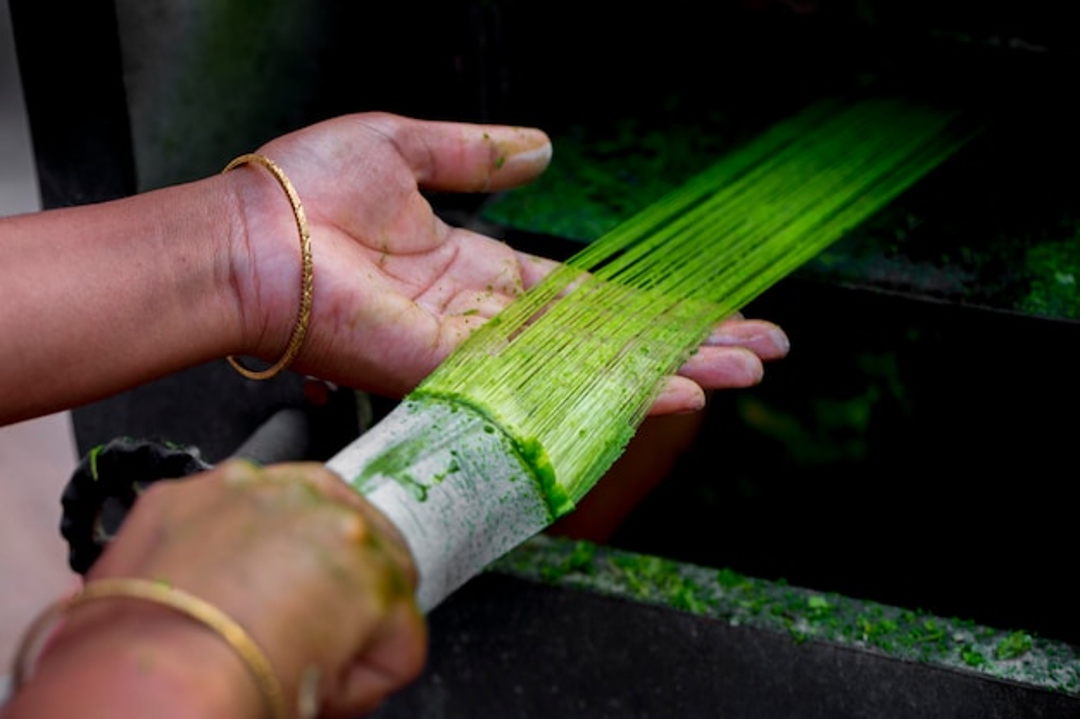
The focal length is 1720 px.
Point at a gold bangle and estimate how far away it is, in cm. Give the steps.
Location: (304, 275)
Edges: (273, 161), (287, 366)
Size in pixels = sqrt((287 - 273)^2 + (366 - 161)^2) = 205 px
Actual size: about 6.3 cm
Distance from the camera = focal length * actual size / size in pixels = 1720 * 6.3 / 205 = 52.9 cm
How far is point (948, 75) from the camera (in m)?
0.676
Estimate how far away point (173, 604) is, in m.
0.364
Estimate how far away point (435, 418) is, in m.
0.449
